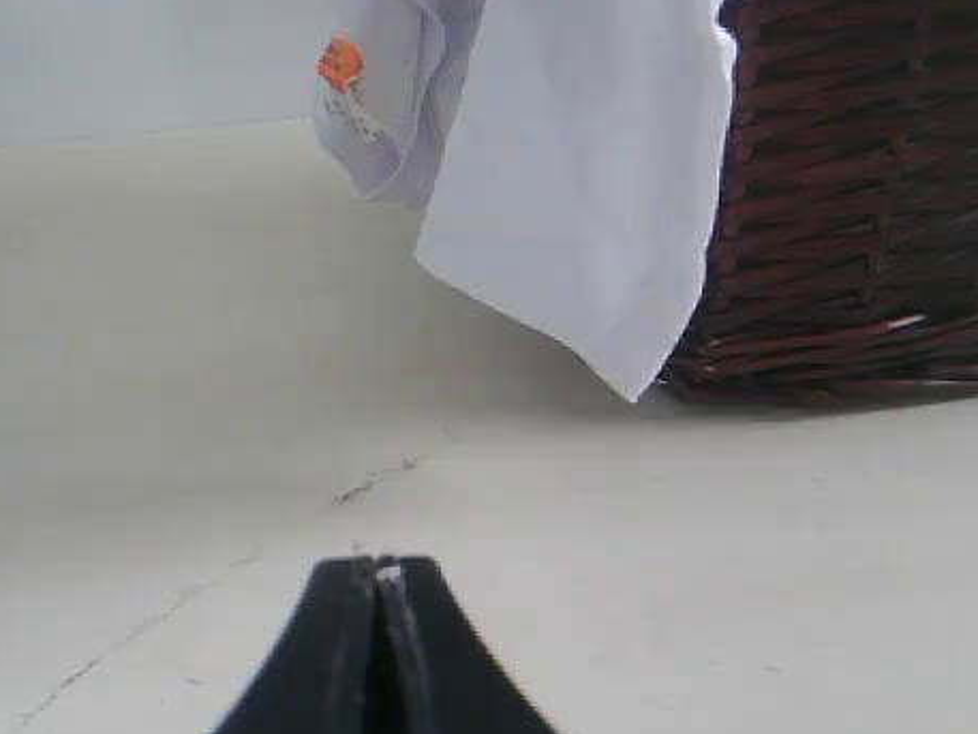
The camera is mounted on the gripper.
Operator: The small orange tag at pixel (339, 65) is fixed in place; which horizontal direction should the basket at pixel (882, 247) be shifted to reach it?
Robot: left
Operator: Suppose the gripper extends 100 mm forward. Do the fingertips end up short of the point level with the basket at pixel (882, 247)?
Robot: yes
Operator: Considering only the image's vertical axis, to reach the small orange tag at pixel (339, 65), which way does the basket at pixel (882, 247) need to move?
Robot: up
